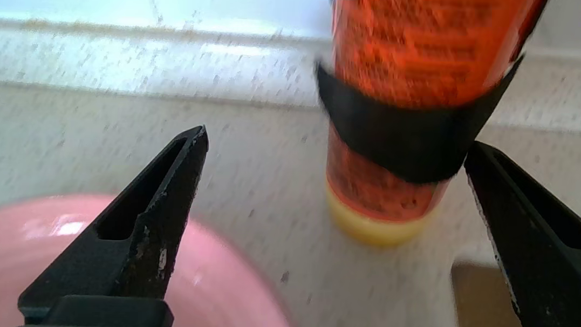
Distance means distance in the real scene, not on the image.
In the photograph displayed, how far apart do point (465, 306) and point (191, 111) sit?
0.18 m

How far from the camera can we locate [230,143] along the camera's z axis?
200mm

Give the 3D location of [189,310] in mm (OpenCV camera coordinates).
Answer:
(-38, 56, 135)

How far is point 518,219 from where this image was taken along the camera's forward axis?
9.1 cm

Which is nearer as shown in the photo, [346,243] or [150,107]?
[346,243]

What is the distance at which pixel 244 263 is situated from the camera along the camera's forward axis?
5.23 inches

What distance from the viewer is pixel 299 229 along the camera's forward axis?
16.1 centimetres

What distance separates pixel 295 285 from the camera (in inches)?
5.69

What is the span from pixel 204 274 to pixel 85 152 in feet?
0.37

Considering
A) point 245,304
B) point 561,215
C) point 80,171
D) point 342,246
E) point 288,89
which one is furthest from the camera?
point 288,89

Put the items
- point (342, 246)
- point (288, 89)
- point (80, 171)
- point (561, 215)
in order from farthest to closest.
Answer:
point (288, 89)
point (80, 171)
point (342, 246)
point (561, 215)

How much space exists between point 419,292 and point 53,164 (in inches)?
7.73

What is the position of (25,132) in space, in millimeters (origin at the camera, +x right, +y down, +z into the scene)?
(-159, -19, 213)

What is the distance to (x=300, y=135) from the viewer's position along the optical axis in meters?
0.20

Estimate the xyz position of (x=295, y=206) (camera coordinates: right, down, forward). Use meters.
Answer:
(0.002, 0.021, 0.169)

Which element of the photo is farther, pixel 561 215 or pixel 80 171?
pixel 80 171

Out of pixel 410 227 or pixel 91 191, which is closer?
pixel 410 227

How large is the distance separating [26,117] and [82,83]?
0.134 ft

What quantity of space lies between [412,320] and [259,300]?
5.9 cm

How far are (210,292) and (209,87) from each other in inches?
5.53

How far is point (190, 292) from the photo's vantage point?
0.454 feet

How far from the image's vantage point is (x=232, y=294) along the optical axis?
5.18 inches

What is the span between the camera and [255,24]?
21.4 cm
